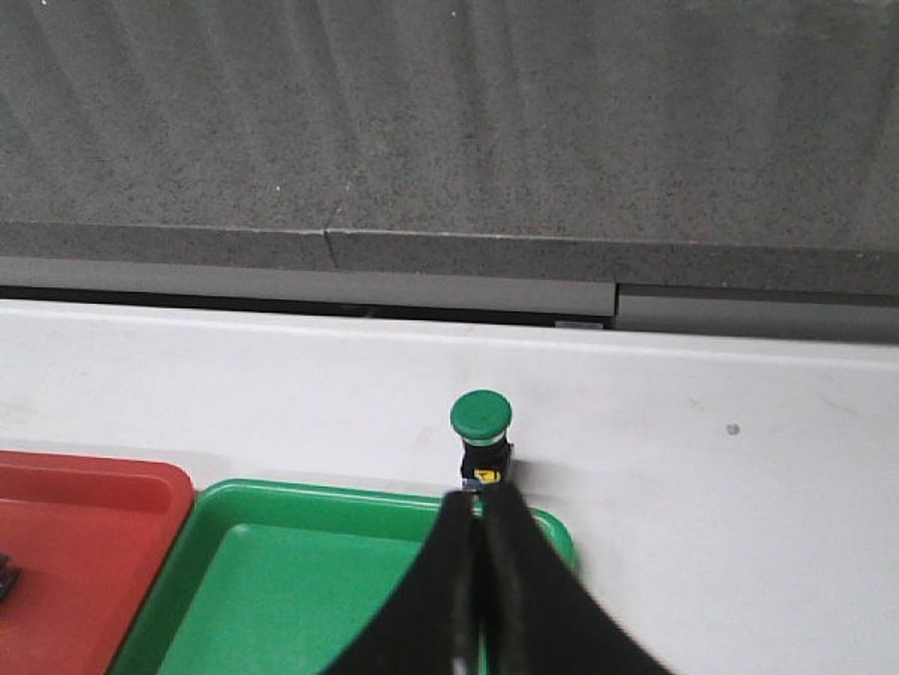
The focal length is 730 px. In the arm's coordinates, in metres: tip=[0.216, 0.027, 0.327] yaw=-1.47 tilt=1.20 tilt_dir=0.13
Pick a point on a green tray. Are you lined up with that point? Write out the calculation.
Green tray: pixel (301, 599)
Spot straight below the gripper: below the image
Error right in the image ~ -0.141 m
Error up in the image ~ 0.166 m
Image right, in the arm's axes = (cos(yaw), sin(yaw)) = (cos(-1.47), sin(-1.47)) = (0.101, -0.995)
Image up, in the arm's axes = (-sin(yaw), cos(yaw)) = (0.995, 0.101)
Move = error right * image right + error up * image up = -0.141 * (0.101, -0.995) + 0.166 * (0.995, 0.101) = (0.151, 0.157) m
New position = tip + move = (0.216, 0.027) + (0.151, 0.157) = (0.367, 0.184) m
Length of the move = sqrt(0.151**2 + 0.157**2) = 0.218 m
Lined up (within 0.02 m)? 0.218 >= 0.02, so no
